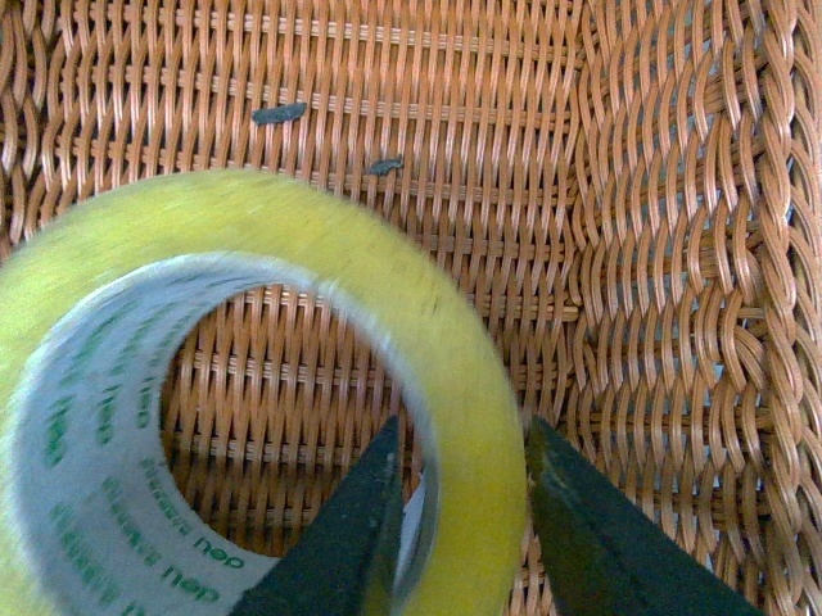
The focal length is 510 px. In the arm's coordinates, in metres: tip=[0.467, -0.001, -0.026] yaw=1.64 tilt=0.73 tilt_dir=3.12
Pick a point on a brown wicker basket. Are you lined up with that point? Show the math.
Brown wicker basket: at (609, 179)
Spot straight below the gripper: (451, 428)
Error right in the picture ≈ 0.055 m
Error up in the picture ≈ 0.075 m
Picture right, in the arm's axes = (cos(yaw), sin(yaw)) = (cos(1.64), sin(1.64)) = (-0.069, 0.998)
Picture up, in the arm's axes = (-sin(yaw), cos(yaw)) = (-0.998, -0.069)
Move = error right * picture right + error up * picture up = 0.055 * (-0.069, 0.998) + 0.075 * (-0.998, -0.069) = (-0.079, 0.050) m
Goal = tip + move = (0.467, -0.001) + (-0.079, 0.050) = (0.388, 0.049) m
Length of the move = sqrt((-0.079)^2 + 0.050^2) = 0.093 m
Lined up (within 0.02 m)? 0.093 >= 0.02, so no
